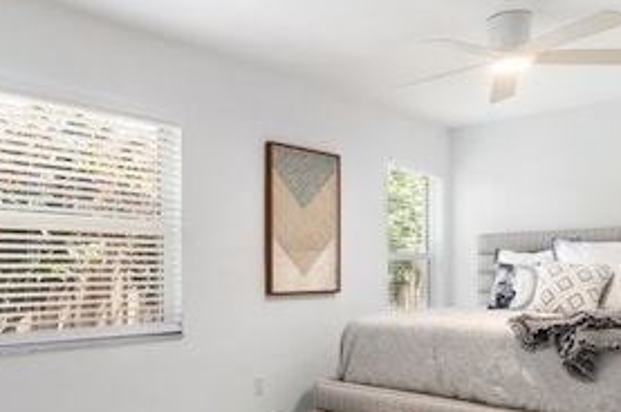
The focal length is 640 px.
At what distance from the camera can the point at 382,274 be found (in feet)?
16.8

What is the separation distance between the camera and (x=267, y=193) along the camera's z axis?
4.09 m

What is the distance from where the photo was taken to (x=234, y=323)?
380 centimetres

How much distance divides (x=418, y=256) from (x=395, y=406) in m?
2.36

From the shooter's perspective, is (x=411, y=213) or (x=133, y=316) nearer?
(x=133, y=316)

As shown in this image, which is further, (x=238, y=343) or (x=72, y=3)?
(x=238, y=343)

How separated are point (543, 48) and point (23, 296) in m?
2.75

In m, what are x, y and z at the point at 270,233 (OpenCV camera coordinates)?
(-0.27, 0.19, 4.06)

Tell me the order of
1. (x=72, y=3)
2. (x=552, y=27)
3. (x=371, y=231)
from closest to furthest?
(x=72, y=3) < (x=552, y=27) < (x=371, y=231)

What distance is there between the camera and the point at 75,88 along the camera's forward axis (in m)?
3.06

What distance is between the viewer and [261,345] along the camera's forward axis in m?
3.97

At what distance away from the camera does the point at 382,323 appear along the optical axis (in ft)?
12.5

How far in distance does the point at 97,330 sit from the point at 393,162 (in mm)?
2955

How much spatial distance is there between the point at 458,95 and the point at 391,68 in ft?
2.84

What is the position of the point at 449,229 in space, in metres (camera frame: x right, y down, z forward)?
(1.20, 0.24, 5.99)

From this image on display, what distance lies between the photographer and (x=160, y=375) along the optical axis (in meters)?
3.31

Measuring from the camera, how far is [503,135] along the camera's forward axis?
5.84 metres

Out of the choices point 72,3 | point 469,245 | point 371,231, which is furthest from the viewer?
point 469,245

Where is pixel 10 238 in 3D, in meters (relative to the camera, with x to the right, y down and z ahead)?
(-1.37, 0.15, 2.76)

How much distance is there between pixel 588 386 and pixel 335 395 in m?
1.33

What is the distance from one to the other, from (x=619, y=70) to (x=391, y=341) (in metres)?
2.30

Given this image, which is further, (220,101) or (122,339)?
(220,101)

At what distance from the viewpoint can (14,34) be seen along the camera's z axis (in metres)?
2.85
